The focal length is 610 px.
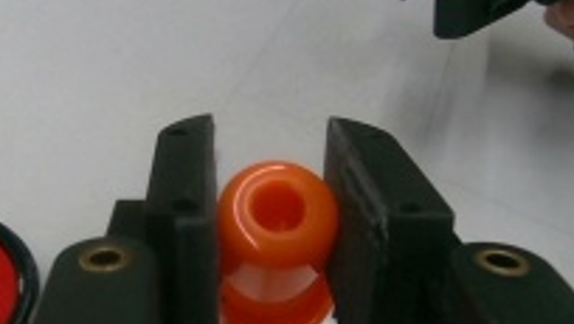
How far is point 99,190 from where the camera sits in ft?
0.75

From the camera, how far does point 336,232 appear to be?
0.319ft

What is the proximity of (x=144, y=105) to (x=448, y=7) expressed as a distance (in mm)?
133

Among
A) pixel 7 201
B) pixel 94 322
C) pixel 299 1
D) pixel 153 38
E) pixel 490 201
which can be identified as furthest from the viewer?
pixel 299 1

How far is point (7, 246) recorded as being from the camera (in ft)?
0.61

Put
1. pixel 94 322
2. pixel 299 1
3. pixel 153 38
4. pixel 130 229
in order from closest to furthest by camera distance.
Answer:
1. pixel 94 322
2. pixel 130 229
3. pixel 153 38
4. pixel 299 1

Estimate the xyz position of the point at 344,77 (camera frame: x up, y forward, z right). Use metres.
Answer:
(0.043, 0.325, 0.029)

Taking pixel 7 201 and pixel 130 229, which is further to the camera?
pixel 7 201

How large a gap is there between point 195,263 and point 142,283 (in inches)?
0.41

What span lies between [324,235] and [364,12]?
0.989 feet

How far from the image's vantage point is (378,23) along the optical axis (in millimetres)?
372

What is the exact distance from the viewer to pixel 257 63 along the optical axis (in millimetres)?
316

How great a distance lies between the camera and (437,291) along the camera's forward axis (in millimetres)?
80

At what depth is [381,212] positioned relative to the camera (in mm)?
80

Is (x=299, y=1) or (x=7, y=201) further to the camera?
(x=299, y=1)

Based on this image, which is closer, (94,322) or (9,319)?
(94,322)

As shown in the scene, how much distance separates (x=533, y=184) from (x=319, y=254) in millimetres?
233

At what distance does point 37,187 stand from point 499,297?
0.637 ft

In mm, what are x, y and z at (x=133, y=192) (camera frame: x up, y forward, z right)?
(-12, 233, -60)

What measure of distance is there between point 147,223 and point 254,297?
0.095ft

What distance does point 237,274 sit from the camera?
0.10 m

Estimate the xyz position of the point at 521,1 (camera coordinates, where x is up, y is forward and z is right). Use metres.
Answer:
(0.063, 0.263, 0.094)

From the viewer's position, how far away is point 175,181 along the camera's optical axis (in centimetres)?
8.3
